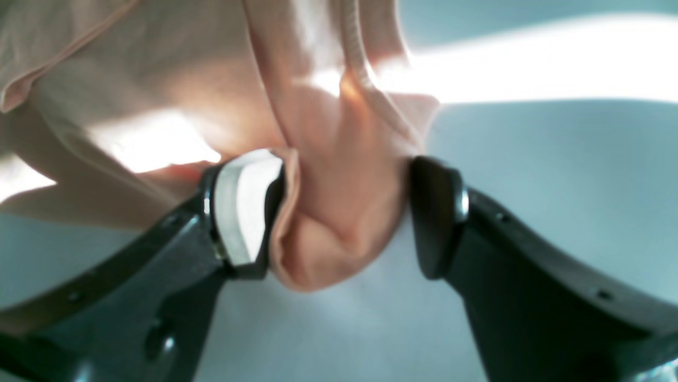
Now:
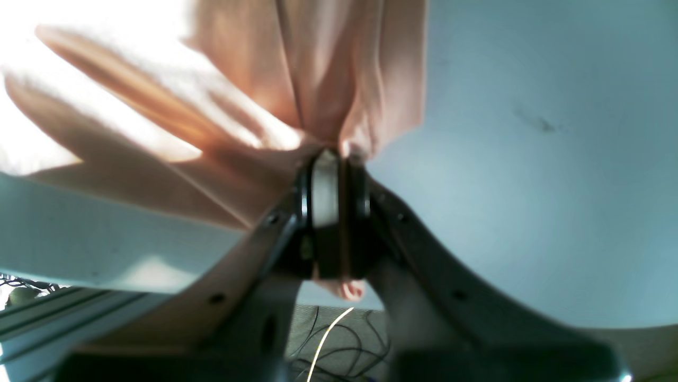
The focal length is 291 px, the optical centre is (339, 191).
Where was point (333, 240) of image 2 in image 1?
moved
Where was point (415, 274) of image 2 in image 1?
on the gripper
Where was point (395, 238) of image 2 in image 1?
on the gripper
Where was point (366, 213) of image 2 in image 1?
on the gripper
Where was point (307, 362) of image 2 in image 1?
out of view
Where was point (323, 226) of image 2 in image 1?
moved
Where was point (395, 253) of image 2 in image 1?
on the gripper
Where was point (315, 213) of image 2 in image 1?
moved
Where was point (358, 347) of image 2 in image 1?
out of view
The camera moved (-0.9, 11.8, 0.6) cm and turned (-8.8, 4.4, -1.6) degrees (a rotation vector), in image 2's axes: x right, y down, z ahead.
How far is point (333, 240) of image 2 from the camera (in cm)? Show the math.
In image 1: it moved, so can't triangulate
Depth by eye ≈ 9.6 cm
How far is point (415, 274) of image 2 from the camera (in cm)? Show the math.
In image 1: it moves with the camera, so can't triangulate
Depth by eye ≈ 6.4 cm
